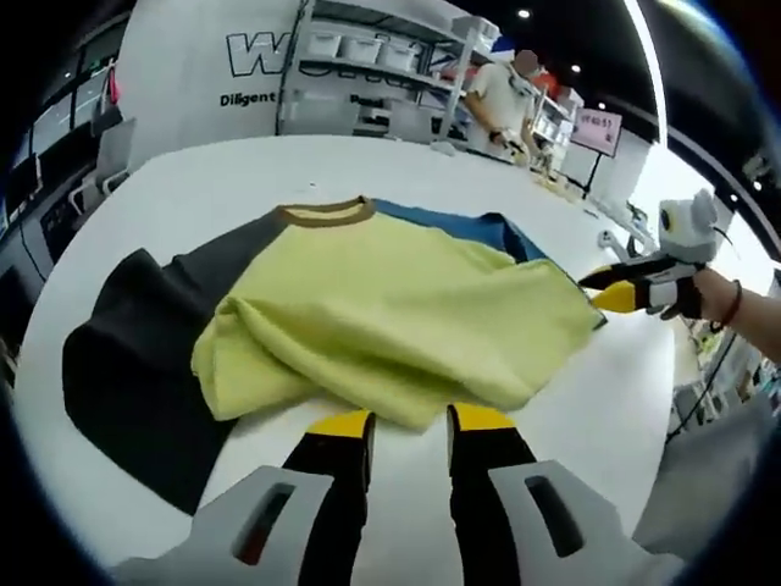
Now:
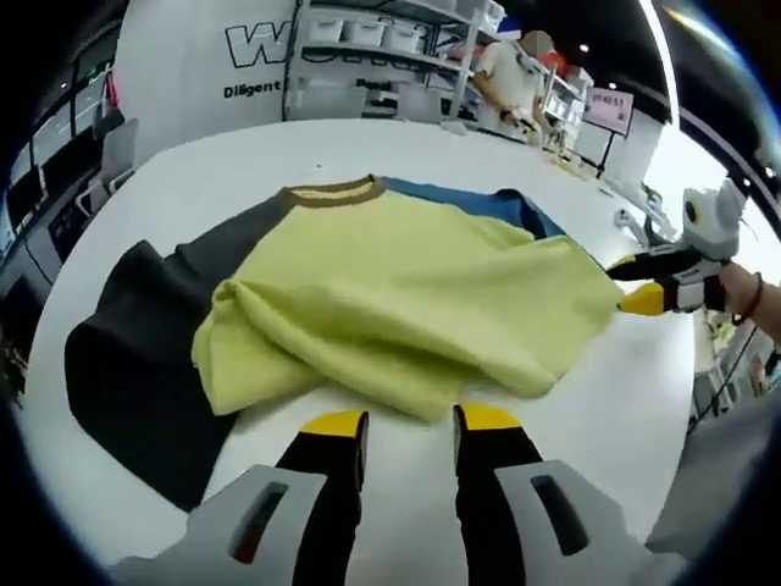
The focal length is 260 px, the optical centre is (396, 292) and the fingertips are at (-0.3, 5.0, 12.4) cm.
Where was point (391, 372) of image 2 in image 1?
[383, 386]
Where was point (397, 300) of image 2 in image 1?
[389, 319]
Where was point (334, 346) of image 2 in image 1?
[333, 361]
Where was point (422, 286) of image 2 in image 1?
[412, 306]
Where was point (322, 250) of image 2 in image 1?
[316, 270]
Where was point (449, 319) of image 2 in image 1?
[435, 338]
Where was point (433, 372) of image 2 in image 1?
[422, 387]
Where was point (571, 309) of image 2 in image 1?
[551, 328]
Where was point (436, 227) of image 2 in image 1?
[424, 249]
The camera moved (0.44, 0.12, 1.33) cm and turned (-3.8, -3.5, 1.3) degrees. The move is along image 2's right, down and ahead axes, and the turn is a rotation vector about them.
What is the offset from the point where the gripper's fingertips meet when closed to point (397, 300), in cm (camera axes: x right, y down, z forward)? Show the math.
In image 1: (389, 319)
Lens distortion: small
Corrected for the turn = (389, 319) rotated by (3.8, 3.5, -1.3) degrees = (405, 302)
Disparity in x = 405 - 397 = 8 px, too small to triangulate
Depth ≈ 14.2 cm
Right of the camera = (x - centre x) × depth / focal length = (397 - 396) × 14.2 / 260 = 0.1 cm
Down from the camera = (y - centre y) × depth / focal length = (300 - 292) × 14.2 / 260 = 0.4 cm
From the fingertips = (right, down, depth) - fingertips = (0.1, 0.4, 14.2) - (-0.3, 5.0, 12.4) = (0.4, -4.6, 1.8) cm
Between the fingers? no
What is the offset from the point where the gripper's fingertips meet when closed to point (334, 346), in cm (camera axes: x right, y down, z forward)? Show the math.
In image 1: (333, 361)
Lens distortion: too large to triangulate
Depth ≈ 13.0 cm
Right of the camera = (x - centre x) × depth / focal length = (334 - 396) × 13.0 / 260 = -3.1 cm
Down from the camera = (y - centre y) × depth / focal length = (346 - 292) × 13.0 / 260 = 2.7 cm
From the fingertips = (right, down, depth) - fingertips = (-3.1, 2.7, 13.0) - (-0.3, 5.0, 12.4) = (-2.8, -2.3, 0.6) cm
Between the fingers? no
